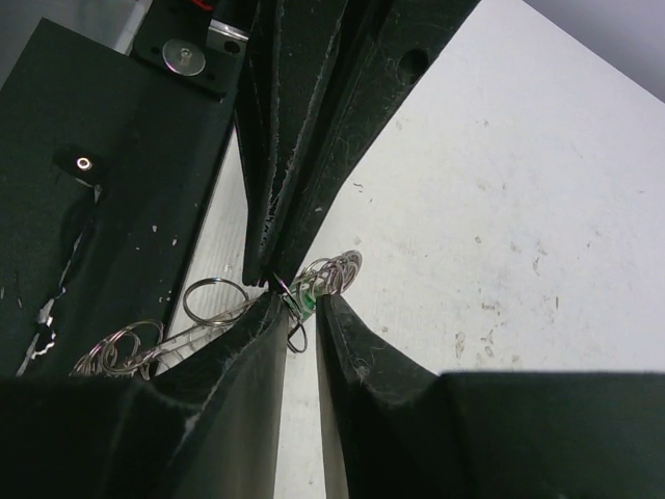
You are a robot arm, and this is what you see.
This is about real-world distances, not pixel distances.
As the crow flies, point 626,361 to point 446,181 is 10.7 inches.
Of the two, point 384,22 and point 626,361, the farther is point 626,361.
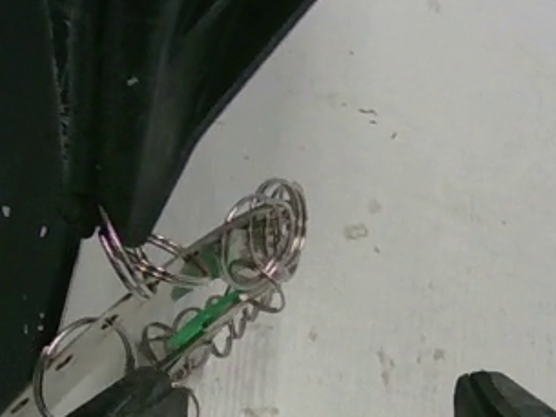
As the crow flies, point 325,113 to point 174,210 is 3.4 inches.
Of the two, point 159,172 and point 298,274, the farther is point 298,274.
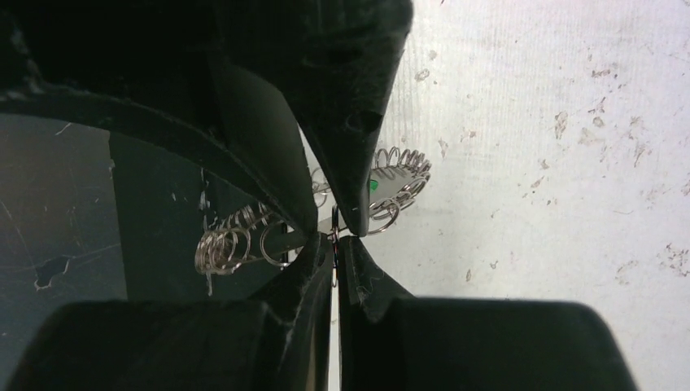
As the crow flies, point 264,125 to point 589,187 is 12.1 inches.
Of the two, point 640,72 and point 264,125, the farther is point 640,72.
